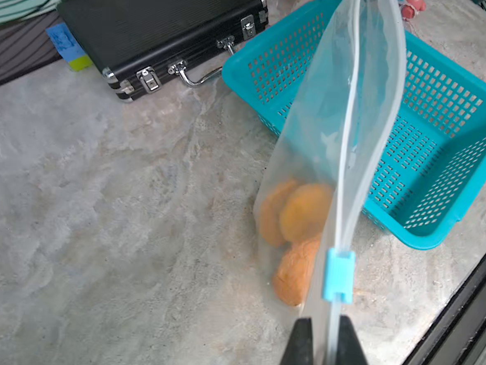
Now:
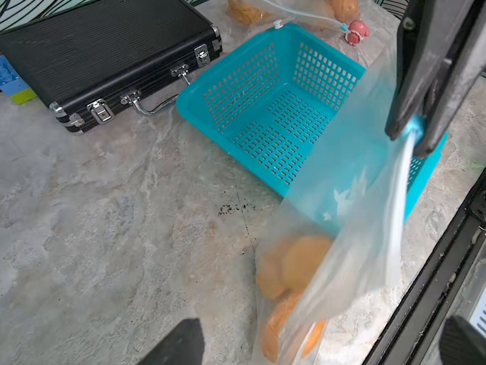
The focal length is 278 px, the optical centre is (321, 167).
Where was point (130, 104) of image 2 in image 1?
[177, 74]
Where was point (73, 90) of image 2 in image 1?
[125, 56]
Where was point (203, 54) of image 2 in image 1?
[249, 25]
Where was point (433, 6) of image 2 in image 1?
moved
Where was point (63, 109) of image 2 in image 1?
[115, 75]
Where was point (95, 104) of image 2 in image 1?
[144, 72]
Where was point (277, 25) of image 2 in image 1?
out of view
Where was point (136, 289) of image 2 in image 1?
[176, 257]
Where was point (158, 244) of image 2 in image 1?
[198, 215]
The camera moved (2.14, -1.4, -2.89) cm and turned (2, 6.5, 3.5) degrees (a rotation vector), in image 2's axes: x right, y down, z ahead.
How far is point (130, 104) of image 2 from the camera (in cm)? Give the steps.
Match in image 1: (177, 74)
Lens distortion: small, but non-square pixels can throw off triangulation
Depth ≈ 48.4 cm
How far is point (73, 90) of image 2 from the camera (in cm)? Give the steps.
Match in image 1: (125, 56)
Lens distortion: small, but non-square pixels can throw off triangulation
Depth ≈ 41.9 cm
